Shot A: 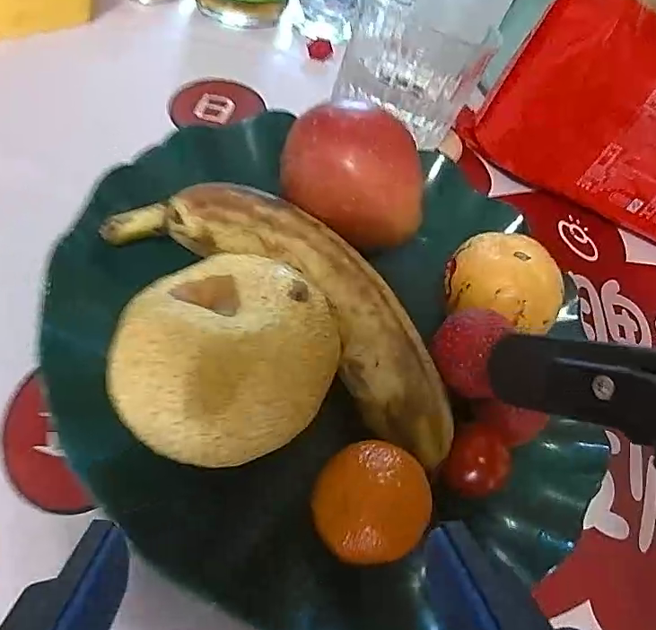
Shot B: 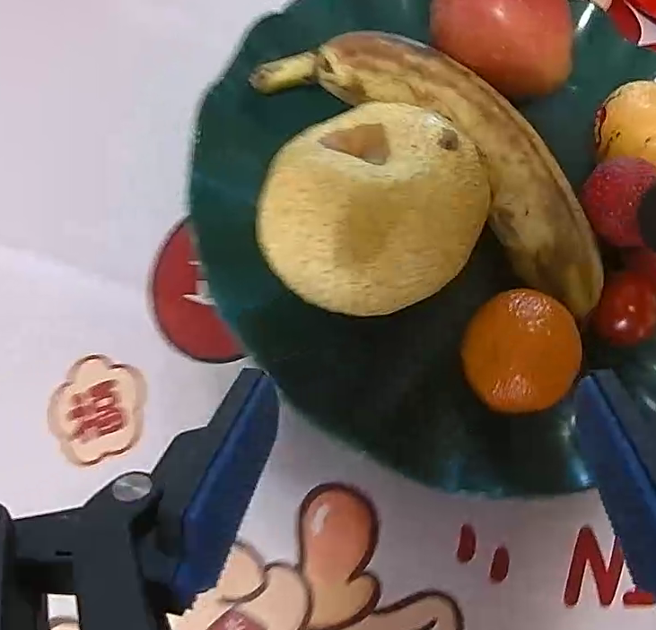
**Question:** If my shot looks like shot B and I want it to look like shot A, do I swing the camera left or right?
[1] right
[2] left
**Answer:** 1

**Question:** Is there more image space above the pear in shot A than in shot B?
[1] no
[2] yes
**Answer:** 2

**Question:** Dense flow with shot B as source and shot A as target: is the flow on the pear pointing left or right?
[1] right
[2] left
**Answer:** 2

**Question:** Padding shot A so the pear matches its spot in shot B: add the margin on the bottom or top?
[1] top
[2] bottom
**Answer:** 2

